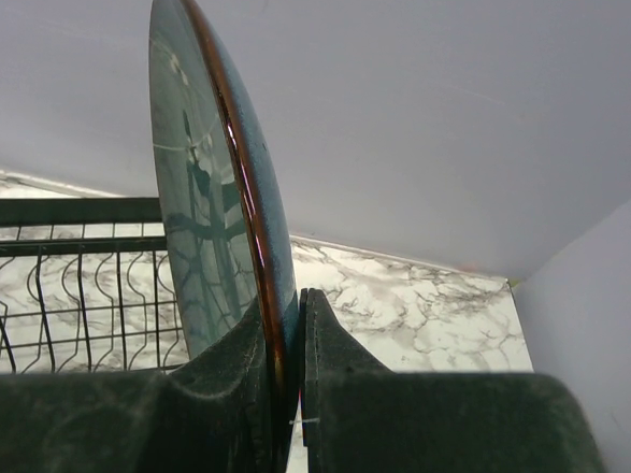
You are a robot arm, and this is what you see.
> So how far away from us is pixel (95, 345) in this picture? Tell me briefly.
Pixel (95, 345) is at a depth of 0.48 m.
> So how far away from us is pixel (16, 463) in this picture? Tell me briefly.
Pixel (16, 463) is at a depth of 0.03 m.
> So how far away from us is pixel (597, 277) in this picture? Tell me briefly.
Pixel (597, 277) is at a depth of 0.62 m.
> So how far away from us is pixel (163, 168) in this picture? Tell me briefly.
Pixel (163, 168) is at a depth of 0.26 m.
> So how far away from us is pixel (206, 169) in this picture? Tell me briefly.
Pixel (206, 169) is at a depth of 0.22 m.
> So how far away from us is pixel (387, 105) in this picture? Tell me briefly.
Pixel (387, 105) is at a depth of 0.49 m.
